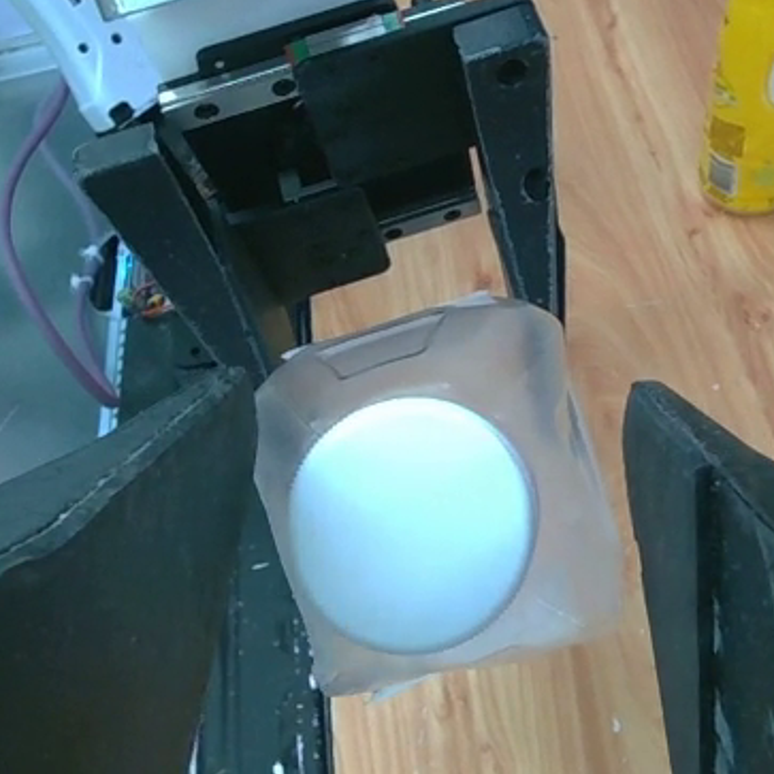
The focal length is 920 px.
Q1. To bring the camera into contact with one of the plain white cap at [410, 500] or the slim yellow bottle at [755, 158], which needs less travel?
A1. the plain white cap

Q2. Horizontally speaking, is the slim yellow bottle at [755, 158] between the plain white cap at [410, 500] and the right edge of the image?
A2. yes

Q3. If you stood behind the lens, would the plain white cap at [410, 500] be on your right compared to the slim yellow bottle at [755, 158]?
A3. no

